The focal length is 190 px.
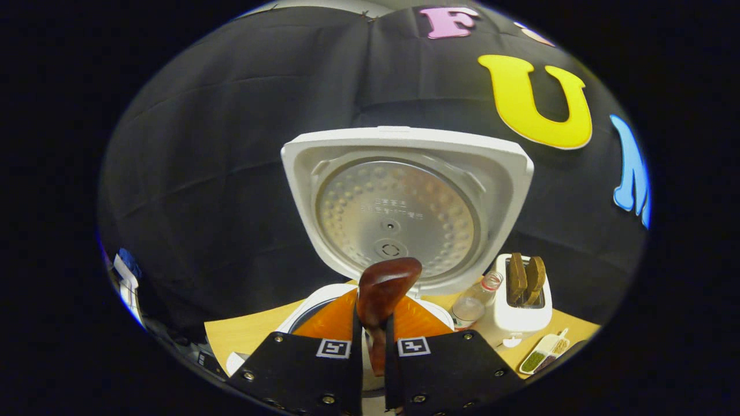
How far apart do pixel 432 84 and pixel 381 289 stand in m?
0.644

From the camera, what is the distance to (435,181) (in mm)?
140

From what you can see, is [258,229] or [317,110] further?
[258,229]

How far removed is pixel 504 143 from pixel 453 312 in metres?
0.281

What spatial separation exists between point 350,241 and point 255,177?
0.834m

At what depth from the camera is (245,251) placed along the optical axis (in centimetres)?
80.2

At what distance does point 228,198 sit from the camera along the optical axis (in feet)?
2.265

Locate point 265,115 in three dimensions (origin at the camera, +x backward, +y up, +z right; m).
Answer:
(-0.647, 0.511, -0.500)

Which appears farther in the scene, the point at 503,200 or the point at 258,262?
the point at 258,262

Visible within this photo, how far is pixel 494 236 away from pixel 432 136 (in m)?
0.112

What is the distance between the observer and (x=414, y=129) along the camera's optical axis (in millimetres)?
135

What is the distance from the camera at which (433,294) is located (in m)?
0.224

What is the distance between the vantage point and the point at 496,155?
103 millimetres

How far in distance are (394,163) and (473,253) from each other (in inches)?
4.96

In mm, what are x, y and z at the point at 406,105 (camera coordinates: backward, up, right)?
(-511, 397, 111)

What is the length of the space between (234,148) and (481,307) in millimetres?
1039

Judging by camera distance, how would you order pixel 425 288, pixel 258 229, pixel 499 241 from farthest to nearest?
pixel 258 229
pixel 425 288
pixel 499 241

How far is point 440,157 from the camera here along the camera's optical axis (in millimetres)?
127

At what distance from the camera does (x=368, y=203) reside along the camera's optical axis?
18.1cm

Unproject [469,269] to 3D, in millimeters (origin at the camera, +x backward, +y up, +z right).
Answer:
(-177, -73, 108)

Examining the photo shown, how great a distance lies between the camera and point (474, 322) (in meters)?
0.225

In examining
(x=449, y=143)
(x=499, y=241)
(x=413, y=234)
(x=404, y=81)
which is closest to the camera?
(x=449, y=143)

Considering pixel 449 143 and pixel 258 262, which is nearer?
pixel 449 143
